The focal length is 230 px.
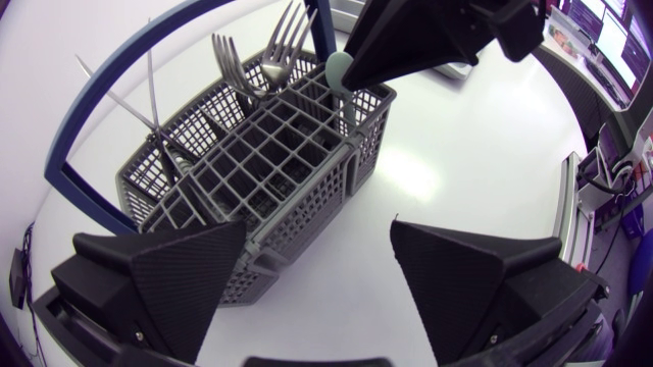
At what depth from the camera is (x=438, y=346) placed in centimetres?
5.5

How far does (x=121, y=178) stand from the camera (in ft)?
0.514

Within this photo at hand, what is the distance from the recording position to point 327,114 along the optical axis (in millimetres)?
177

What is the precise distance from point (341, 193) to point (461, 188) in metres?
0.164

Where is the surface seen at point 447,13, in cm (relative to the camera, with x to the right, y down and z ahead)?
(6.0, -7.1, 7.7)

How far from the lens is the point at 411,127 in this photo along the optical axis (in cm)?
29.8

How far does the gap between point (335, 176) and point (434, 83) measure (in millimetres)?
305

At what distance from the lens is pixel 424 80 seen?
0.349m

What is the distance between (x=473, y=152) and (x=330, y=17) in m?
0.258

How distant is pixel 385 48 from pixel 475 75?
15.40 inches

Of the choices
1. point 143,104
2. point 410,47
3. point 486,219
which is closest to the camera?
point 410,47

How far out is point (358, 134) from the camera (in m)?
0.150

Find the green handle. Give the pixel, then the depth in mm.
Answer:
(337,71), 149 mm

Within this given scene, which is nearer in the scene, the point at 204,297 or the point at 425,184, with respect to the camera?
the point at 204,297

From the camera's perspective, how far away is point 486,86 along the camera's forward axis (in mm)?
339

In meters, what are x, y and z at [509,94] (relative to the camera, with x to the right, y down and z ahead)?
(0.385, -0.145, 0.326)

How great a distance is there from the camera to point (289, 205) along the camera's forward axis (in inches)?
5.04

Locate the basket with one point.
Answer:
(327, 205)

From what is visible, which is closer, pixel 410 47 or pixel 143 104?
pixel 410 47
